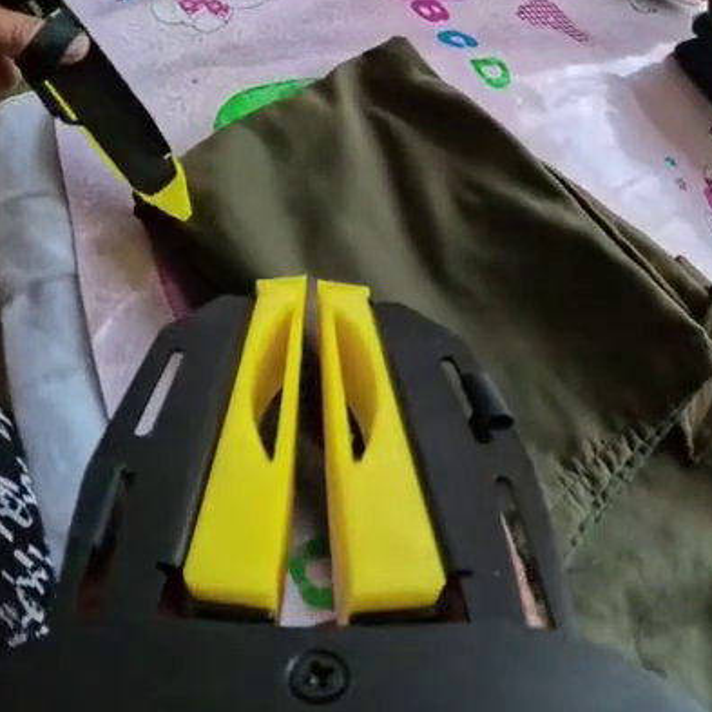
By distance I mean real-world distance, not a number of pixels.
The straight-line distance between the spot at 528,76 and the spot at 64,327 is 0.549 m.
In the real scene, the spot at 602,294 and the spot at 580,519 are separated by 0.158 m, point to point.
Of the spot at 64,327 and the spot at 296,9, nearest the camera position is the spot at 64,327.
